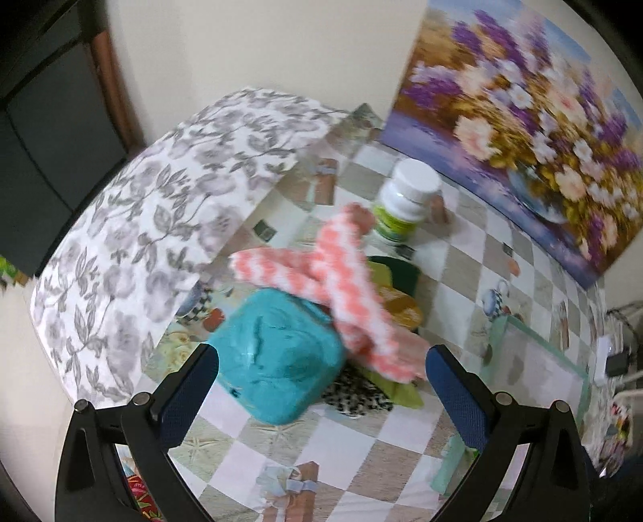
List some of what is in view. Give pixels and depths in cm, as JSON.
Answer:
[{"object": "counter", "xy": [474, 257], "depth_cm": 30.6}, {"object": "teal pouch", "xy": [277, 357], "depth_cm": 15.0}, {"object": "pink-and-white striped cloth", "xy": [342, 297], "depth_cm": 14.0}, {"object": "white-capped bottle", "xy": [406, 201], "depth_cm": 22.9}]

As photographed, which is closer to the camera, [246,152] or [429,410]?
[429,410]

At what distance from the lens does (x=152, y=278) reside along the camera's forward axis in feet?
0.818

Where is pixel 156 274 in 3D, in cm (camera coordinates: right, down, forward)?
(-20.0, -0.2, 25.2)

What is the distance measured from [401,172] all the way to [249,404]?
23.3 cm

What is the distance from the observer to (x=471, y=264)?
0.986 ft

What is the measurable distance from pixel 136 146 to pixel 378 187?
143.6 cm

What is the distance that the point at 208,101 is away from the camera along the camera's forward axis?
0.573 m

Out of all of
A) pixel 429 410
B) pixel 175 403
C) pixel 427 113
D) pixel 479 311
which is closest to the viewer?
pixel 175 403

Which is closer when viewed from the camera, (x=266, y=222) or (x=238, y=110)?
(x=266, y=222)

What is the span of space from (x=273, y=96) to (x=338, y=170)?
0.297 meters

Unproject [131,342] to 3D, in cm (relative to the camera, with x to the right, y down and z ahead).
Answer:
(-21.7, 7.7, 21.5)

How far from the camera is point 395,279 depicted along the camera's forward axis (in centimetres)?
24.6

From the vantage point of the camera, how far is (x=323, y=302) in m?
0.164

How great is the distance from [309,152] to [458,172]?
0.259 meters

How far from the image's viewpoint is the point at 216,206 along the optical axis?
0.983 ft

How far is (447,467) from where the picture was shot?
0.180 meters

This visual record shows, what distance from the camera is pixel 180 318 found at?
22.2 cm
